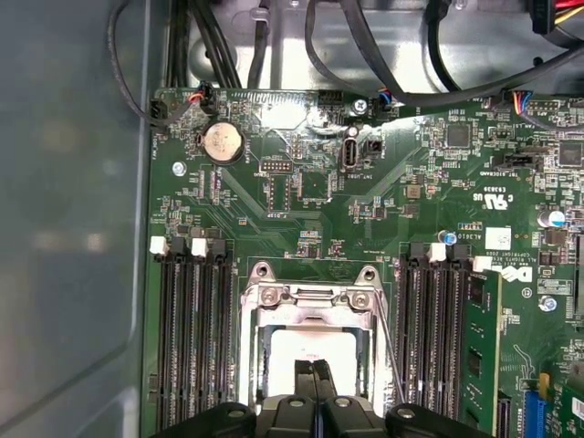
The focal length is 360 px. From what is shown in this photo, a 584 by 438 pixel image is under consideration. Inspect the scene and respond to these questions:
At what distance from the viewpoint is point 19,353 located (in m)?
0.111

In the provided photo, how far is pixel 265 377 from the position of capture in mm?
184

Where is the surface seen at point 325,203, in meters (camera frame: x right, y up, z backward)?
(0.017, 0.010, -0.190)

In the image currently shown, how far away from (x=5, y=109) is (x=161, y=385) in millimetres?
148

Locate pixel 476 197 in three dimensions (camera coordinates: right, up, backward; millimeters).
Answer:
(96, 13, -187)

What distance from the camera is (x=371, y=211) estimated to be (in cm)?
18.9

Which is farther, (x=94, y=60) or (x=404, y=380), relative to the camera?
(x=404, y=380)

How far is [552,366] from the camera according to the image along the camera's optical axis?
0.184 m

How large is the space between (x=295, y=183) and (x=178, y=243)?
66 millimetres

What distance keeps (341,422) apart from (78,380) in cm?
10.8

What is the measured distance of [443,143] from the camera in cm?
18.8

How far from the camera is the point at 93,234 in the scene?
0.489ft

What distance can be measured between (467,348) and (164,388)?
0.157m

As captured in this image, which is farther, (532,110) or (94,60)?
(532,110)

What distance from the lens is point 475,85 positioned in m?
0.200

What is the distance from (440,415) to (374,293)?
8.7cm

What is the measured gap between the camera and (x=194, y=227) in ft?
0.627

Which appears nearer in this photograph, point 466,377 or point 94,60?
point 94,60

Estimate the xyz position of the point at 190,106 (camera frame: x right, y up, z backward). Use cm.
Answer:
(-4.9, 5.6, -17.4)

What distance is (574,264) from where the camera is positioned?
185 millimetres

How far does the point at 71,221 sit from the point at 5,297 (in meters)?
0.037
